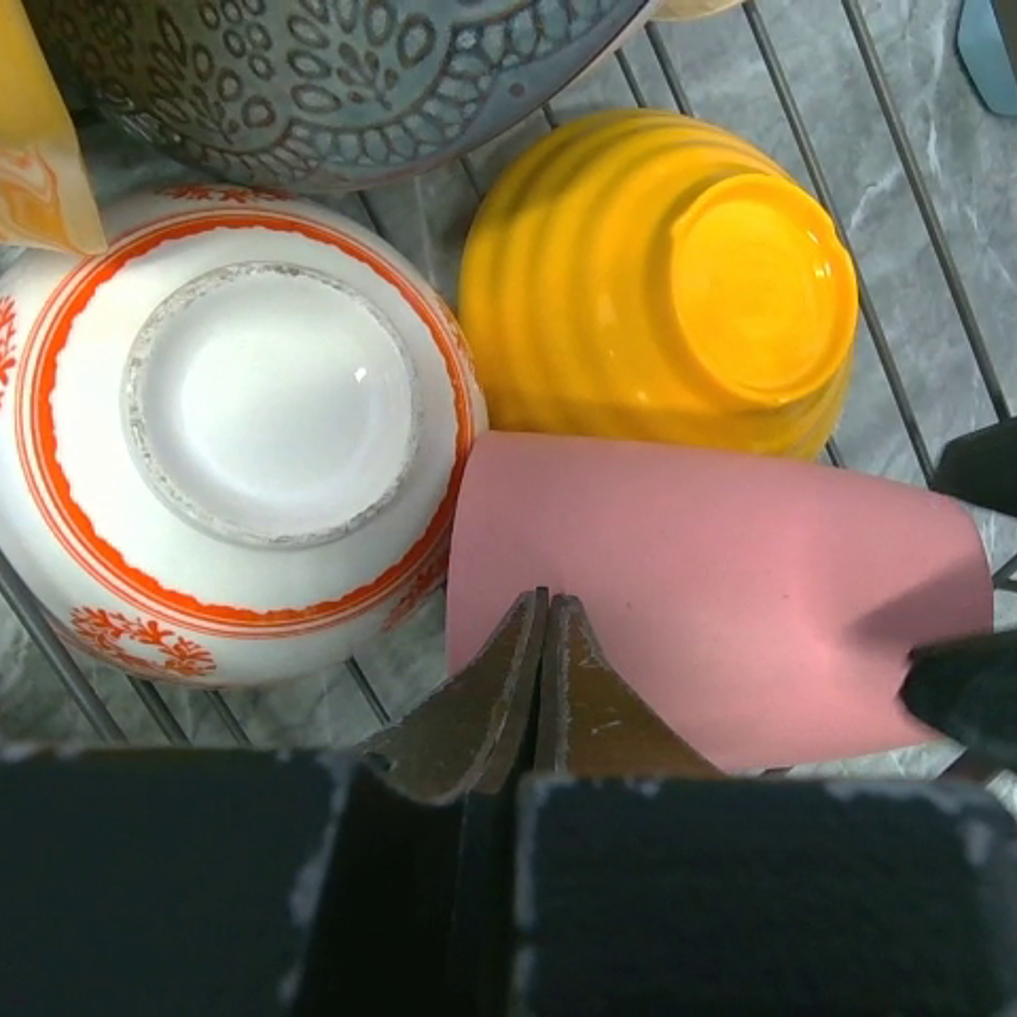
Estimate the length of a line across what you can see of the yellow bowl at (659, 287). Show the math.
Actual size: about 10.1 cm
Opposite edges: (464, 259), (855, 294)
Size in the image = sqrt((855 - 464)^2 + (294 - 259)^2) = 393 px
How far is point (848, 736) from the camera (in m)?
0.160
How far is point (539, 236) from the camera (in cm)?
20.5
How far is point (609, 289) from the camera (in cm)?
19.7
